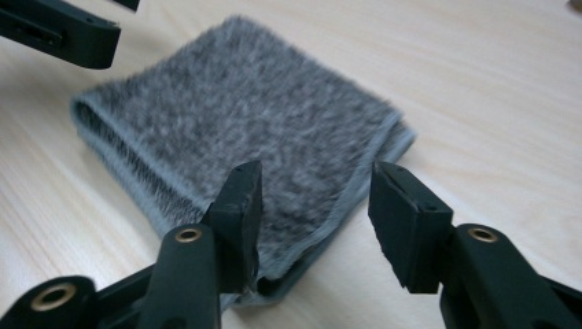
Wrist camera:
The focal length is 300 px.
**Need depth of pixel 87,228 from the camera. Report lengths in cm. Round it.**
15 centimeters

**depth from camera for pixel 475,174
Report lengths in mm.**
169 millimeters

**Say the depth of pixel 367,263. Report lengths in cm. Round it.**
14 centimeters

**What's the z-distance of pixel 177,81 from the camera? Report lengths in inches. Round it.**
7 inches

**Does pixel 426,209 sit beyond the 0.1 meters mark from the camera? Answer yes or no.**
No

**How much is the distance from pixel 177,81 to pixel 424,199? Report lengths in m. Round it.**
0.16 meters

